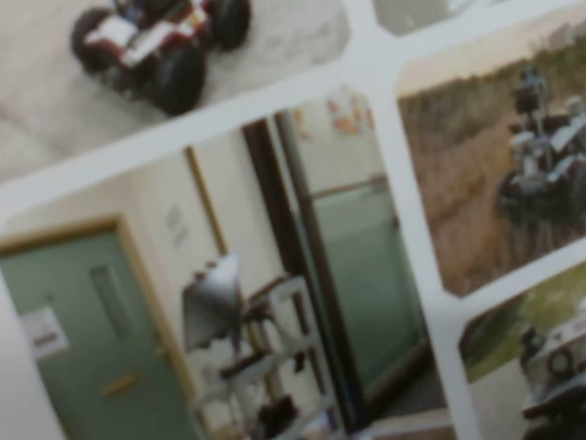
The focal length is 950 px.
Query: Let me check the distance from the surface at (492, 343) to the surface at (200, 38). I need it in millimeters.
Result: About 51 millimeters.
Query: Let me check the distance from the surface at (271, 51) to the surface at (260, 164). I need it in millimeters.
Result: About 12 millimeters.
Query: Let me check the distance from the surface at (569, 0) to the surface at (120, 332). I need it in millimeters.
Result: About 63 millimeters.
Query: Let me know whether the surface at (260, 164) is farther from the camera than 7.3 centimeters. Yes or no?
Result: yes
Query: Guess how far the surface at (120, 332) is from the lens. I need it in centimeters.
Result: That's 9.6 centimeters.
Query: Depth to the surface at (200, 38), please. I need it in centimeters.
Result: Its depth is about 9.4 centimeters.
